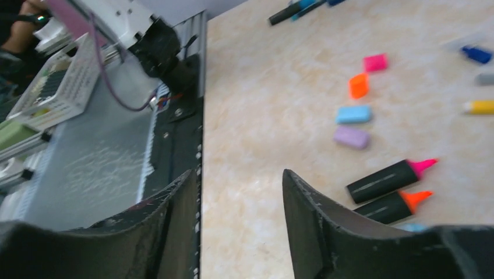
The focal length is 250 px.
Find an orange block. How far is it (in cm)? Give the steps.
Location: (359, 82)
Endpoints: (357, 75), (359, 98)
Span in the image = √((359 - 357)² + (98 - 75)²) = 23 px
True span ≈ 3.3 cm
Distance from the camera = focal length · true span / span in the image = 250 · 3.3 / 23 = 35.9 cm
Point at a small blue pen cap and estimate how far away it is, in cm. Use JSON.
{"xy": [480, 55], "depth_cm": 30.9}
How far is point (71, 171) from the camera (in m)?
0.578
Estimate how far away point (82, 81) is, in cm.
73.5
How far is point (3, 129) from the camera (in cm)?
183.1
